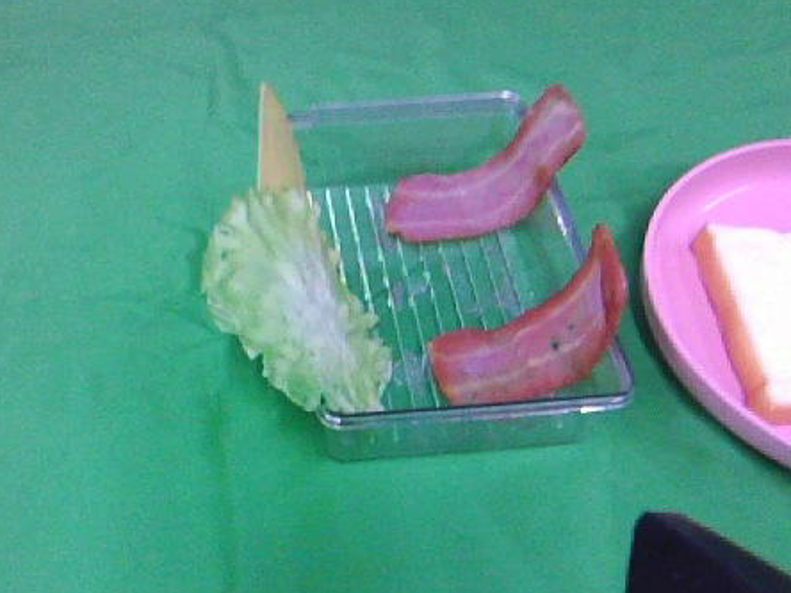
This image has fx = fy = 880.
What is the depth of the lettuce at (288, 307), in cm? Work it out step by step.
Real size ≈ 10.3 cm
Edge pixels: (231, 202), (346, 411)
Size in pixels = √((346 − 231)² + (411 − 202)²) = 239 px
Distance from the camera = focal length × real size ÷ size in pixels = 880 × 10.3 ÷ 239 = 37.9 cm
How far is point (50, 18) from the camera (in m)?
0.58
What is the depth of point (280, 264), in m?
0.38
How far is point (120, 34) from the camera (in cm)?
57.4
